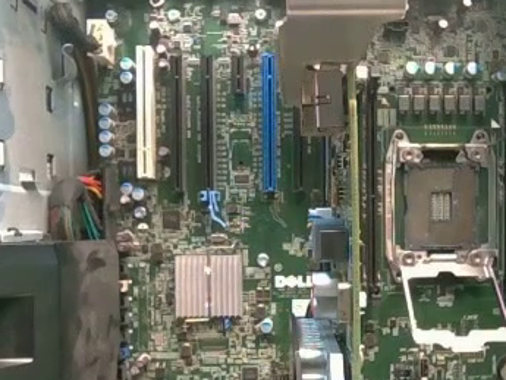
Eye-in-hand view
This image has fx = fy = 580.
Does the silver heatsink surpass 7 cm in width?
No.

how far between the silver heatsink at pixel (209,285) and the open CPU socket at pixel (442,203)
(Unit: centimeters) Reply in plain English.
From the silver heatsink to the open CPU socket it is 16.7 cm.

